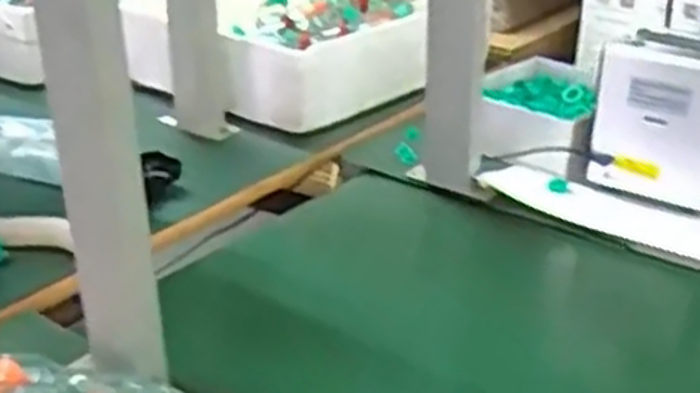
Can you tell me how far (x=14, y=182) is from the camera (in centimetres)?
101.0

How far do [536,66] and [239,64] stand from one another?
0.361m

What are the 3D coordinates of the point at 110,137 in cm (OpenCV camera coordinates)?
(-14.0, -3.5, 57.5)

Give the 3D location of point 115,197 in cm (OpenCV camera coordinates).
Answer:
(-14.2, 0.0, 59.5)

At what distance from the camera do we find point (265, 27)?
4.122 ft

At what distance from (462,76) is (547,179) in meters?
0.150

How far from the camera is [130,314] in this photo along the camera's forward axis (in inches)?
25.36

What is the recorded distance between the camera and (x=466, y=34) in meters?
0.891

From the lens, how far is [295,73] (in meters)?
1.058

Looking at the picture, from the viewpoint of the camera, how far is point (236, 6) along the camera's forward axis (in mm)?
1254

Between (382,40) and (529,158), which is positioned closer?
(529,158)

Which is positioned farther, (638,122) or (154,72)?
(154,72)

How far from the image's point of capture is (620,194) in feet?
3.129

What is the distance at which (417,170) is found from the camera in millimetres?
1003

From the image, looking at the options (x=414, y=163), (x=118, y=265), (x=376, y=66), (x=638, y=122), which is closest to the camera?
(x=118, y=265)

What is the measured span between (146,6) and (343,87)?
29.3 cm

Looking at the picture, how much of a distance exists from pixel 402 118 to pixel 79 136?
0.596 metres

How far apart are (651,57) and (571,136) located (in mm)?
113

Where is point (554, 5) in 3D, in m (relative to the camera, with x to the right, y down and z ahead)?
(0.407, -0.380, 1.937)

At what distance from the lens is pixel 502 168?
995 millimetres

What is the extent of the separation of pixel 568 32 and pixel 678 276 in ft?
3.232

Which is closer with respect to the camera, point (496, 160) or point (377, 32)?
point (496, 160)

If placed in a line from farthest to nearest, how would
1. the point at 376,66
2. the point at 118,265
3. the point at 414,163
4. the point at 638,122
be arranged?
1. the point at 376,66
2. the point at 414,163
3. the point at 638,122
4. the point at 118,265
